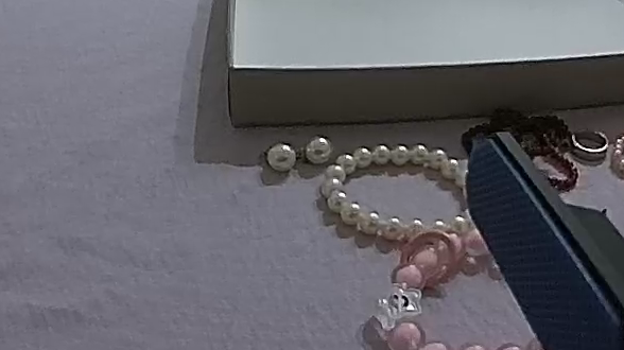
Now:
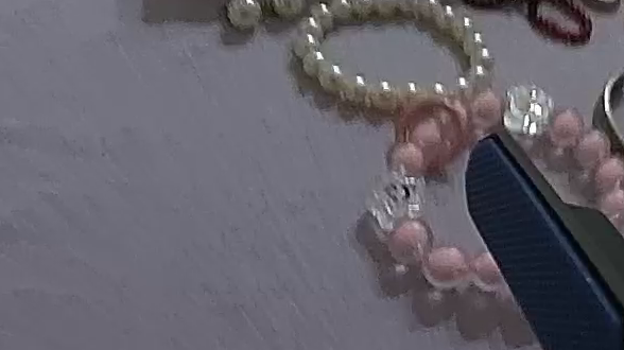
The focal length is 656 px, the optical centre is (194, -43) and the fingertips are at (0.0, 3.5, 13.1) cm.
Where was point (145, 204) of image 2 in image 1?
[191, 304]
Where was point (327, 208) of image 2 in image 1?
[341, 314]
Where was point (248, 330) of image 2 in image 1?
out of view
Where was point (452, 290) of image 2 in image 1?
out of view
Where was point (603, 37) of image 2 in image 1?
[587, 184]
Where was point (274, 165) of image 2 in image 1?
[298, 279]
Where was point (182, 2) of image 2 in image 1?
[229, 147]
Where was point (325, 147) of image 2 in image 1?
[341, 267]
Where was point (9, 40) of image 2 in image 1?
[76, 168]
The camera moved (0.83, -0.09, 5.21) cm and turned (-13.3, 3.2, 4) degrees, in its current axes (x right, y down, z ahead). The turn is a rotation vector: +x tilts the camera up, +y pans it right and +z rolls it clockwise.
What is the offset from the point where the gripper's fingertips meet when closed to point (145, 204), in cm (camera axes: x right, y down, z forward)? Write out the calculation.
Match in image 1: (191, 304)
Lens distortion: too large to triangulate
Depth ~ 19.2 cm
Right of the camera ~ -1.5 cm
Down from the camera ~ 7.6 cm
Offset = (right, down, depth) - fingertips = (-1.5, 7.6, 19.2) - (0.0, 3.5, 13.1) = (-1.5, 4.1, 6.1) cm
Would closing now pinch that exact spot? no
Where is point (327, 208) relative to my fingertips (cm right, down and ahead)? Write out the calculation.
Match in image 1: (341, 314)
Lens distortion: too large to triangulate
Depth ~ 18.4 cm
Right of the camera ~ 4.0 cm
Down from the camera ~ 7.6 cm
Offset = (right, down, depth) - fingertips = (4.0, 7.6, 18.4) - (0.0, 3.5, 13.1) = (4.0, 4.1, 5.3) cm
Would closing now pinch that exact spot? no
